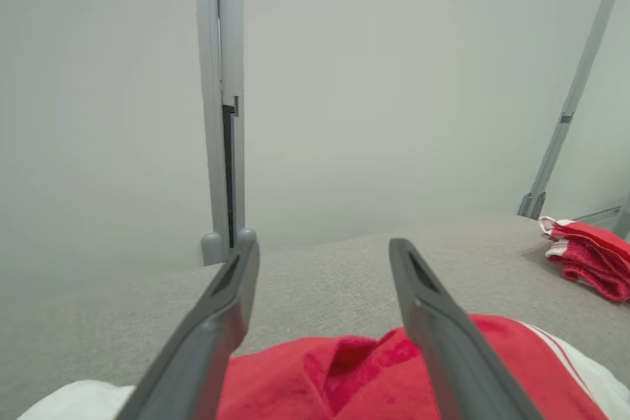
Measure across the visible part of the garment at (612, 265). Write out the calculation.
Physical size ≈ 6.3 cm
Edge pixels: (600, 293), (624, 241)
Size in pixels = √((624 - 600)² + (293 - 241)²) = 57 px
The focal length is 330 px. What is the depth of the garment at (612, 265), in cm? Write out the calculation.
Depth = focal length · physical size / size in pixels = 330 · 6.3 / 57 = 36.5 cm
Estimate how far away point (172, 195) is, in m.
0.592
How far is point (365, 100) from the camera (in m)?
0.678
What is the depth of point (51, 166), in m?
0.486
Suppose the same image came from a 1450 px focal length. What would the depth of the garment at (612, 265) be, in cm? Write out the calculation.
Depth = focal length · physical size / size in pixels = 1450 · 6.3 / 57 = 160.3 cm
